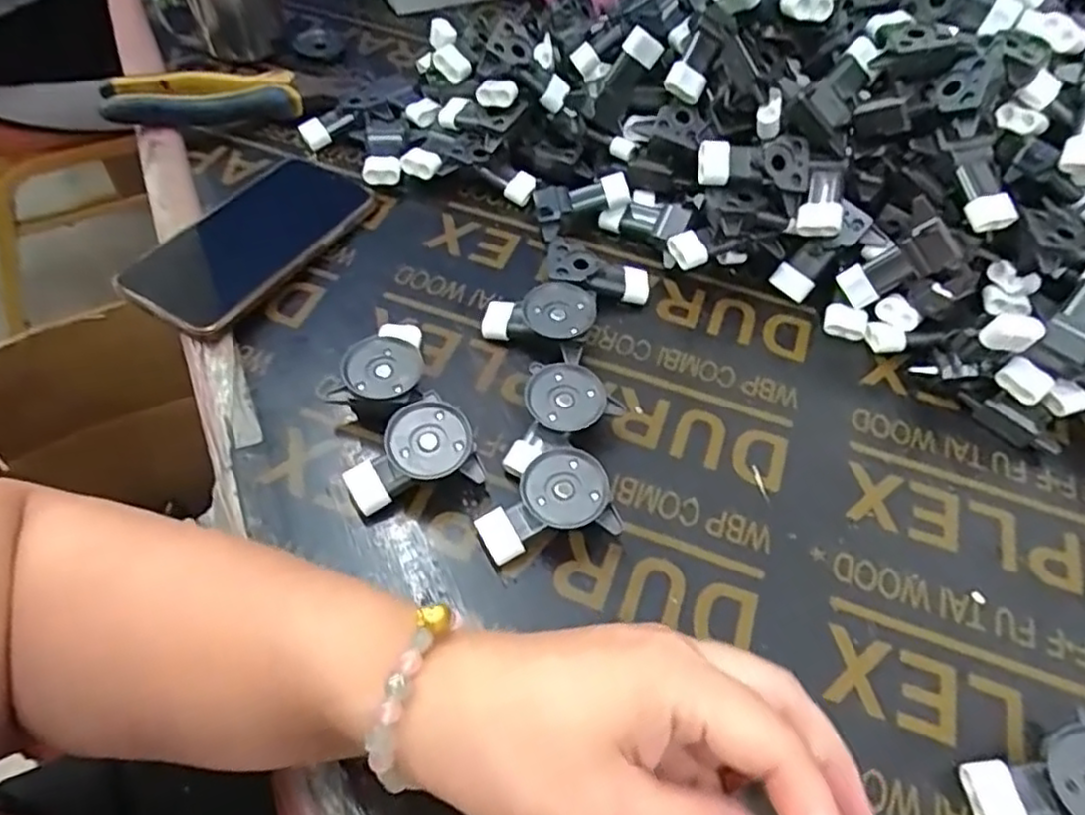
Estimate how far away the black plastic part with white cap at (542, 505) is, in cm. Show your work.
Edges: (473, 523), (611, 486)
Actual size ~ 7.1 cm
Size in pixels = sqrt((611 - 473)**2 + (523 - 486)**2) = 143 px
Focal length ~ 690 px
Distance = focal length * actual size / size in pixels = 690 * 7.1 / 143 = 34.3 cm
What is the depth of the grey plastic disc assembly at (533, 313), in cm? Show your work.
Edges: (484, 312), (596, 312)
Actual size ~ 6.8 cm
Size in pixels = 596 - 484 = 112 px
Distance = focal length * actual size / size in pixels = 690 * 6.8 / 112 = 41.9 cm
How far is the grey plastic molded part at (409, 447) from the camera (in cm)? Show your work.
Edges: (341, 475), (474, 436)
Actual size ~ 7.2 cm
Size in pixels = sqrt((474 - 341)**2 + (475 - 436)**2) = 139 px
Distance = focal length * actual size / size in pixels = 690 * 7.2 / 139 = 35.7 cm
